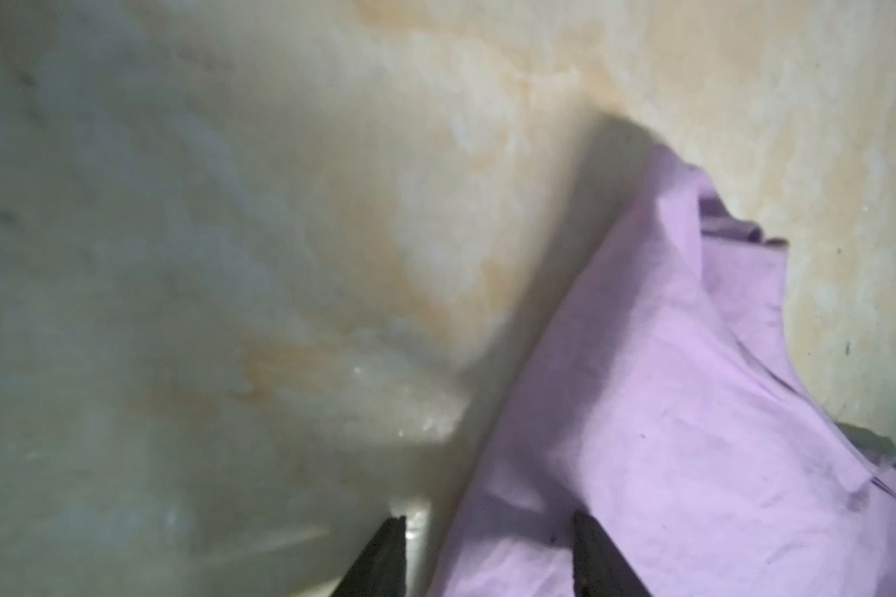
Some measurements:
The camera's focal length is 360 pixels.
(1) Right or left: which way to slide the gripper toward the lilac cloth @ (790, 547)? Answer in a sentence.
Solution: Aligning the TCP with the lilac cloth @ (790, 547) requires a shift to the right.
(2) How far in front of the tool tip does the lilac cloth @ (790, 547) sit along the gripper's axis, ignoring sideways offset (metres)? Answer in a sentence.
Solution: In the gripper's forward direction, the gap from the tips to the lilac cloth @ (790, 547) measures 0.036 m.
